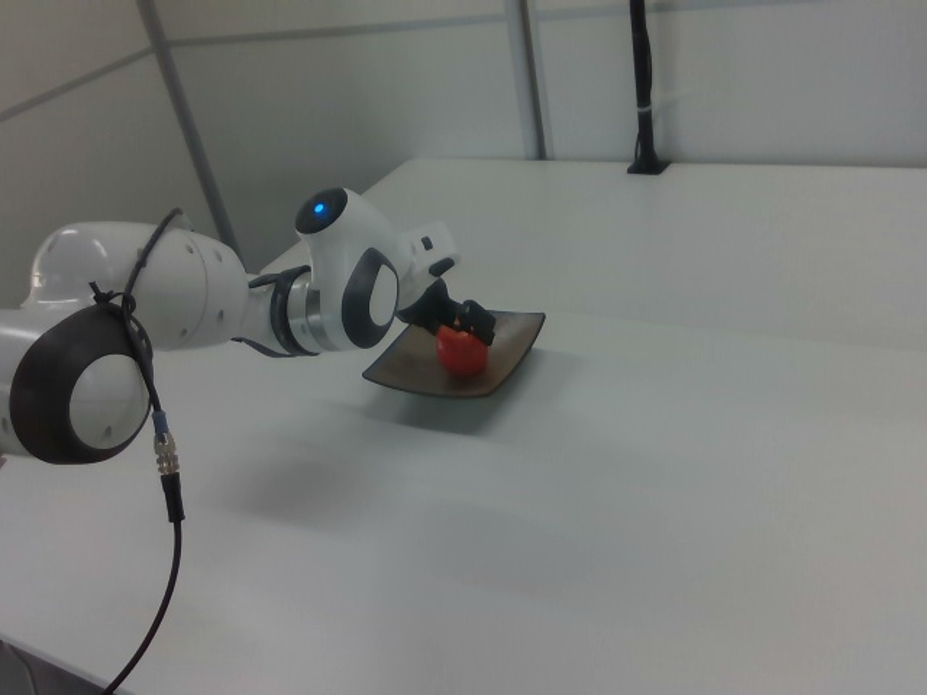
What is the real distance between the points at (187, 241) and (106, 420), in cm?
20.4
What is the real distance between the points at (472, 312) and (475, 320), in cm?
1.3
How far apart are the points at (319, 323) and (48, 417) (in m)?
0.40
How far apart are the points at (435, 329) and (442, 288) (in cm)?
14.4
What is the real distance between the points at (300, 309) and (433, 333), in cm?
32.4
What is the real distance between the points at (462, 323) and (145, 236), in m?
0.53
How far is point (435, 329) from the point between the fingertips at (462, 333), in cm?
4.3
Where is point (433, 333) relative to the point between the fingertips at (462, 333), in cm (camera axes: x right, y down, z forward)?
-4.2, 0.0, 1.5
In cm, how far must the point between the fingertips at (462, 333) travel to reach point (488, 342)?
5.1
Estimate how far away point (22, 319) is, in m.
0.64
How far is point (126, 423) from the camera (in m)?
0.63
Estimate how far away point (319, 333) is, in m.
0.97
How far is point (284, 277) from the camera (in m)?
1.02
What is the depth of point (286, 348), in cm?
101.3
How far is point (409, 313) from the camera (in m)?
1.12
